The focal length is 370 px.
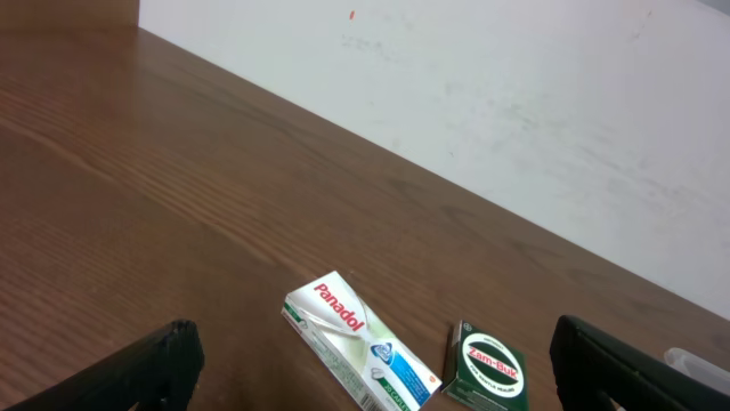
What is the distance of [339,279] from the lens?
30.6 cm

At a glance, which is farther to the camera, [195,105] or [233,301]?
[195,105]

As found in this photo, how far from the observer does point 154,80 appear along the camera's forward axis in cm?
51.9

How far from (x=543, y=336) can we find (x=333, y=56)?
22.00 inches

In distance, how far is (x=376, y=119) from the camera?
59.6 cm

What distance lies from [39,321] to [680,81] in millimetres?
680

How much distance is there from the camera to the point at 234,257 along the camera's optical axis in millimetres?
320

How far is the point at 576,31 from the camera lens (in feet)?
1.537

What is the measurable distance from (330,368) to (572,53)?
48.2 centimetres

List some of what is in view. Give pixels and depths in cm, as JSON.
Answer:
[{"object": "Zam-Buk box", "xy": [488, 368], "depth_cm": 29.4}, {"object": "Panadol box", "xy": [355, 341], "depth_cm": 26.0}]

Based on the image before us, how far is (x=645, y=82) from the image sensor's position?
0.473 m

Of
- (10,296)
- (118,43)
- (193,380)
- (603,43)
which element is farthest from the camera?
(118,43)

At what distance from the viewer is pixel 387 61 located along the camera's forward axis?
55.0 cm

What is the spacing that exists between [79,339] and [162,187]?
16.6 cm

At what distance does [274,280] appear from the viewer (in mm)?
316

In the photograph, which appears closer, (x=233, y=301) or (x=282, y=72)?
(x=233, y=301)

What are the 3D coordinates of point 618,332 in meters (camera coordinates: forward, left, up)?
(0.442, -0.303, -0.152)

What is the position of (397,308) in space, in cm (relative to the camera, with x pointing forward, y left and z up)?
(34.2, -2.8, -9.4)
